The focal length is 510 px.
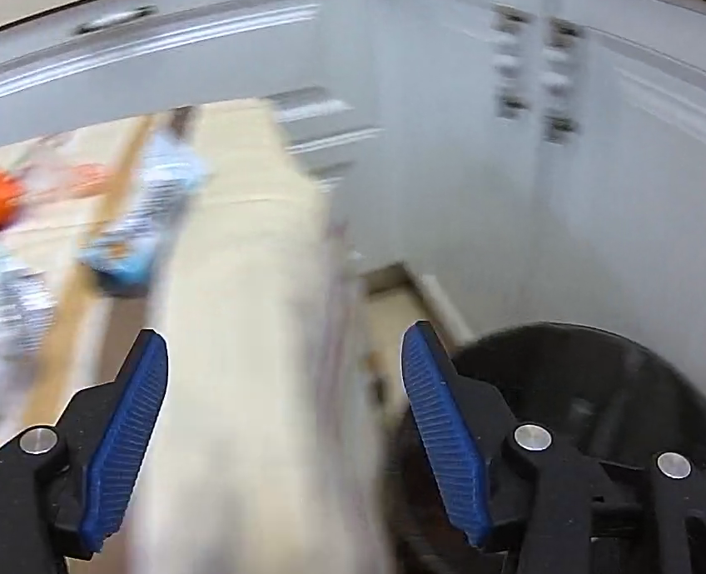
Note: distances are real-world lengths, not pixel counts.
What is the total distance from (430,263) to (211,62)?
0.511 m

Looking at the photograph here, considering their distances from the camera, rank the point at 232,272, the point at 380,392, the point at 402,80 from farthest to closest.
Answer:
1. the point at 402,80
2. the point at 380,392
3. the point at 232,272

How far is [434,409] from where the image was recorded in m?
0.096

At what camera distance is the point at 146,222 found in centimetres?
25.6

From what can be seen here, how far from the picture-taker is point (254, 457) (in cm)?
17.2

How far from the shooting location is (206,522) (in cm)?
15.2

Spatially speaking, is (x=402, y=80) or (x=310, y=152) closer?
(x=402, y=80)

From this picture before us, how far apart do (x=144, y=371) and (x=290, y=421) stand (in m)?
0.092

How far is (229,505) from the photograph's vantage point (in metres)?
0.158

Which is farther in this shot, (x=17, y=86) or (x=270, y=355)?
(x=17, y=86)

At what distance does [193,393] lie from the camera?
0.639 feet

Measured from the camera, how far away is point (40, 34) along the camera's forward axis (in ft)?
1.846

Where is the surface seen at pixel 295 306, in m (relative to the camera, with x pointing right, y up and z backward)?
(-0.026, -0.009, -0.239)

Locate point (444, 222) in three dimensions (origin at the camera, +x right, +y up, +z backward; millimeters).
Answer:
(146, 101, -804)

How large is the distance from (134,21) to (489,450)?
0.743 meters

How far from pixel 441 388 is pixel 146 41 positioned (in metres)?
0.724

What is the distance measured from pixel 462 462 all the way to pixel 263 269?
0.189 m

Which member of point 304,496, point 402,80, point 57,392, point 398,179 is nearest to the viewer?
point 304,496

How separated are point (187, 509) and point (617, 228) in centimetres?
42.1

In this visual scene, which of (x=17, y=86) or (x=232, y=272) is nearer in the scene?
(x=232, y=272)

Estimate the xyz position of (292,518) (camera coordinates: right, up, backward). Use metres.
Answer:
(-0.017, -0.076, -0.154)

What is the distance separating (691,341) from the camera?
14.34 inches

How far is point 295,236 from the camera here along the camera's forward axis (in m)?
0.281
